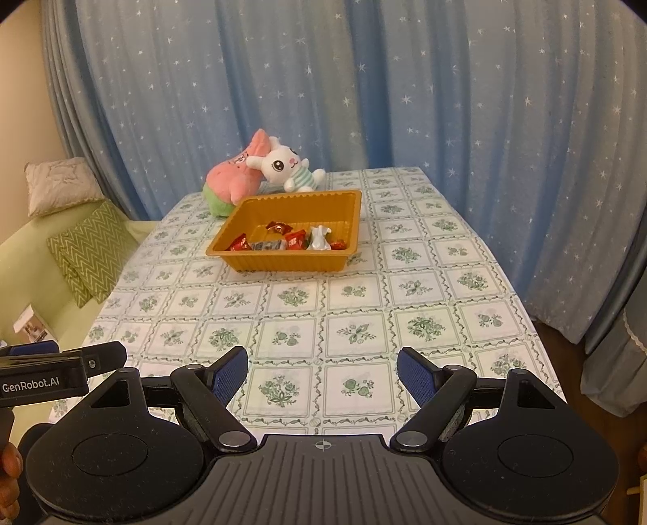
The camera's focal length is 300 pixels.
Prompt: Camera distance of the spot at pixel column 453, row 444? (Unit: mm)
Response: It's 53 mm away.

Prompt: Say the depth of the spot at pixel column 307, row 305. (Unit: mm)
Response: 474 mm from the camera.

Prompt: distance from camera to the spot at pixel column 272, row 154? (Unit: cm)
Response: The depth is 70.3 cm.

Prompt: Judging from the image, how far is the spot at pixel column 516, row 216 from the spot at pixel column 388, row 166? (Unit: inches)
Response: ~18.5 in

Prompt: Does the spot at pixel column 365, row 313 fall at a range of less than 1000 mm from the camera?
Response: Yes.

